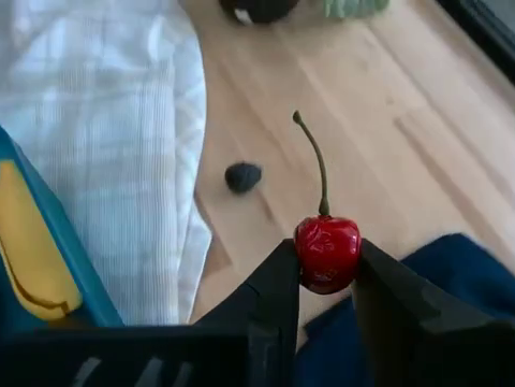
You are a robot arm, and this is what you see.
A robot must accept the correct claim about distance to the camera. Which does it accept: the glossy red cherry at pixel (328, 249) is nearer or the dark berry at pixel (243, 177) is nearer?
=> The glossy red cherry is nearer.
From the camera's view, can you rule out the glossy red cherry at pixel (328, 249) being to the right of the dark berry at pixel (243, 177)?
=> No.
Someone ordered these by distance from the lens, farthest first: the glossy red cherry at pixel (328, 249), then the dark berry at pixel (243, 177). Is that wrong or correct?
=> Wrong.
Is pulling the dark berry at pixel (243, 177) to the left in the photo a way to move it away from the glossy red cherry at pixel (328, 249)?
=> Yes.
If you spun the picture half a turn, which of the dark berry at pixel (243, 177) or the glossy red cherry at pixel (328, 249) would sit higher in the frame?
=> The glossy red cherry.
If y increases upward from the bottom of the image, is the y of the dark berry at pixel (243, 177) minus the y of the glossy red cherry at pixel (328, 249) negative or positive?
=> Positive.
